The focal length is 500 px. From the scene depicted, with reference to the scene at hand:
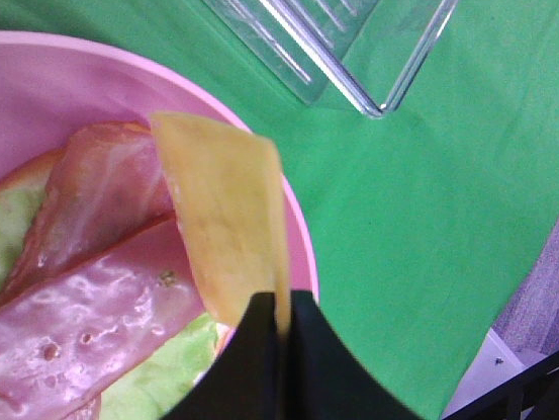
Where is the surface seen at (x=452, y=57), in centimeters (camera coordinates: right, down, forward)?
(10.0, -8.9, 29.0)

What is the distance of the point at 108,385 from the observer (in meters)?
0.17

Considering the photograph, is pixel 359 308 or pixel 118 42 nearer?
pixel 118 42

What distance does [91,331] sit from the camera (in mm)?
158

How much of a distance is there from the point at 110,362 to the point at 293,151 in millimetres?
121

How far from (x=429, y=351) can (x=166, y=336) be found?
7.57 inches

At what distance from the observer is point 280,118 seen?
22.8cm

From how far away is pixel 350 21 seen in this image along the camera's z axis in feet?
0.80

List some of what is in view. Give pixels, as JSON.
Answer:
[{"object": "cheese slice", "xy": [224, 213]}]

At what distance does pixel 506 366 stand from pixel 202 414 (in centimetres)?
70.2

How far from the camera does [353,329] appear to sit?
270 mm

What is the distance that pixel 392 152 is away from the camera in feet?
0.89

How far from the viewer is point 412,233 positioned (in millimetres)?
288

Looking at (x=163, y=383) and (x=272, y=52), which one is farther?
(x=272, y=52)

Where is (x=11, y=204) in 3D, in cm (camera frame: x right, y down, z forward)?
(-7.7, -0.2, 14.5)

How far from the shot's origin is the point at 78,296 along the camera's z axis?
0.15 metres

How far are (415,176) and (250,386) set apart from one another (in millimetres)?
226

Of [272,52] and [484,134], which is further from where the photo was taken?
[484,134]
